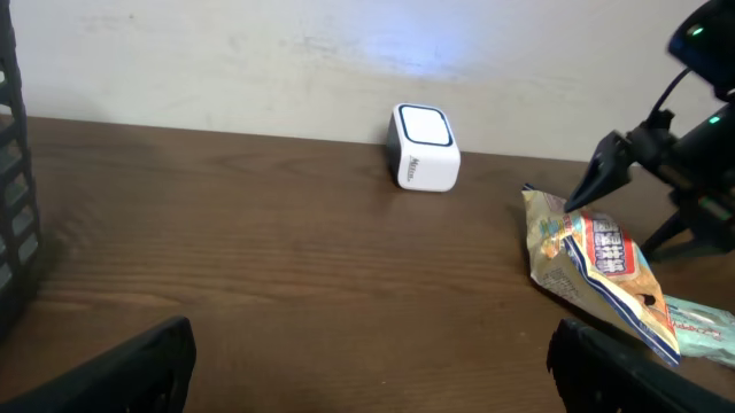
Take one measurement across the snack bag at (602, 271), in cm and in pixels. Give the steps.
Real size ≈ 8.5 cm
Edges: (581, 308), (625, 234)
Apparent size = √((625 − 581)² + (308 − 234)²) = 86 px
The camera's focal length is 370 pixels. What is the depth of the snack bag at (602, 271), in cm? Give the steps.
Depth = focal length × real size / apparent size = 370 × 8.5 / 86 = 36.6 cm
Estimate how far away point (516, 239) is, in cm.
47.5
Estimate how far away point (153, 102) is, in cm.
53.5
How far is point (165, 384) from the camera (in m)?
0.09
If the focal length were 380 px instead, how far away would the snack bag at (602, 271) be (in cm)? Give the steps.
Depth = focal length × real size / apparent size = 380 × 8.5 / 86 = 37.6 cm
